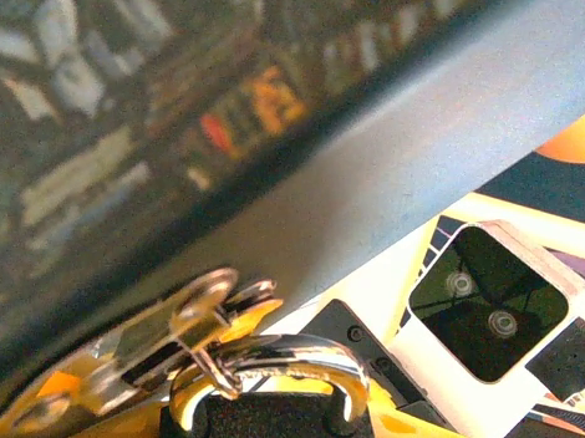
Looking at the point at (179, 362) and the point at (407, 335), what sits nearer the lens is the point at (179, 362).
Of the point at (335, 358) and the point at (510, 385), the one sitting further away is the point at (510, 385).
Looking at the point at (194, 423) and the point at (227, 162), the one further back is the point at (194, 423).
The estimated depth of the point at (268, 398) from the camera is 7.3 cm.
A straight line from the point at (179, 362) to the point at (335, 358) would be 2.2 cm long.
